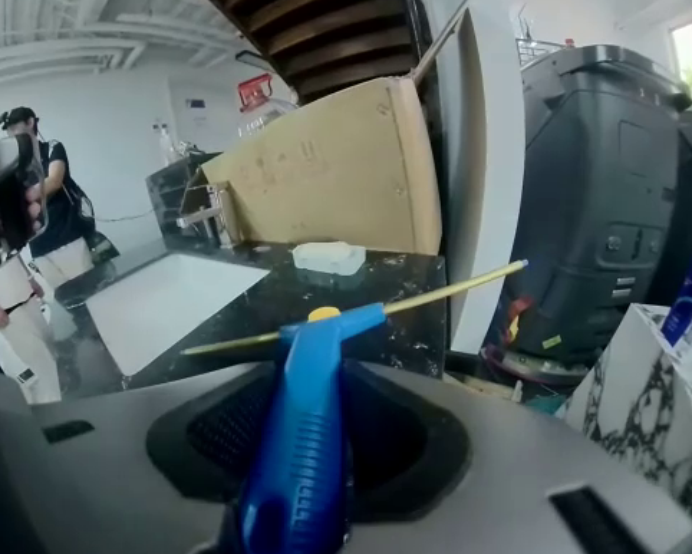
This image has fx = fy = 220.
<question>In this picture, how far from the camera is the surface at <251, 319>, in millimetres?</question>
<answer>It's roughly 276 mm from the lens.</answer>
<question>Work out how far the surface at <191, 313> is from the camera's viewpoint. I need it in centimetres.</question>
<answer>Approximately 29 cm.</answer>
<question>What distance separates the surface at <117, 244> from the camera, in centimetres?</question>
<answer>Around 145 cm.</answer>
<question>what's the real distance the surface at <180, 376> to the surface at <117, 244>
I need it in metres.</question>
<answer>I get 2.50 m.</answer>
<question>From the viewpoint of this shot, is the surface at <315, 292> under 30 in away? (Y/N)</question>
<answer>Y</answer>
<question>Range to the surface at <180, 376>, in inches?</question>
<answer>It's about 7 in away.</answer>
